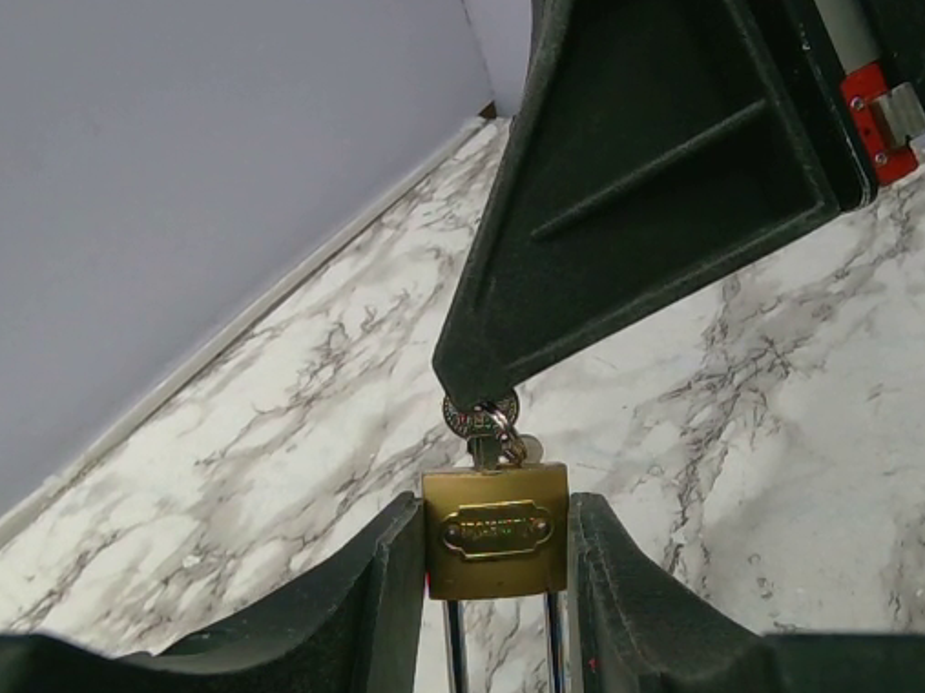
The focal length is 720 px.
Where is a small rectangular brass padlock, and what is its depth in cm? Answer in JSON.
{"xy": [495, 520], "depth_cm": 14.2}
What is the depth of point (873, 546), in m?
0.324
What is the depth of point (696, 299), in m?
0.468
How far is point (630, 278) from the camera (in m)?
0.140
